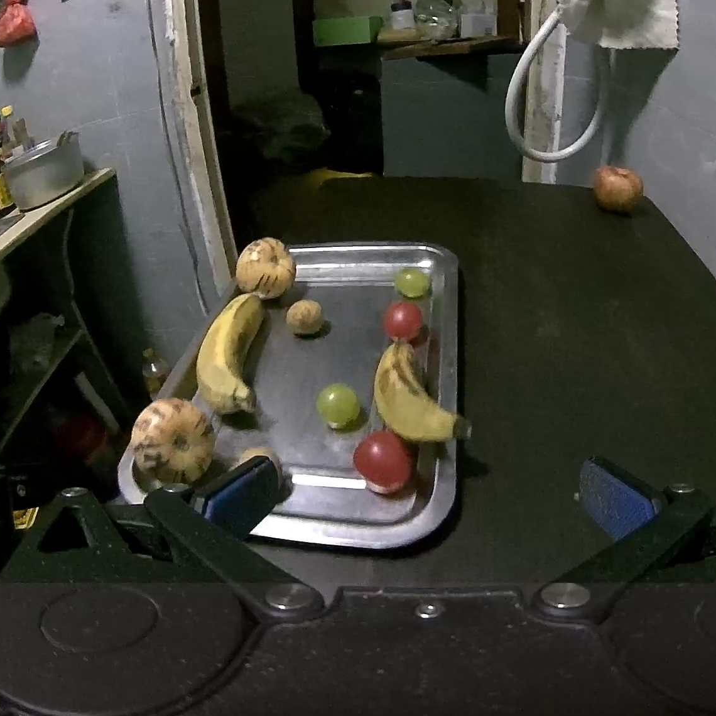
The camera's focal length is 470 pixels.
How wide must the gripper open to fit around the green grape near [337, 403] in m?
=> 0.026
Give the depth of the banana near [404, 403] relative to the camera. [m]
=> 0.257
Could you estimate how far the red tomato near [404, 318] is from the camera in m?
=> 0.341
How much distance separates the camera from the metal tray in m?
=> 0.246
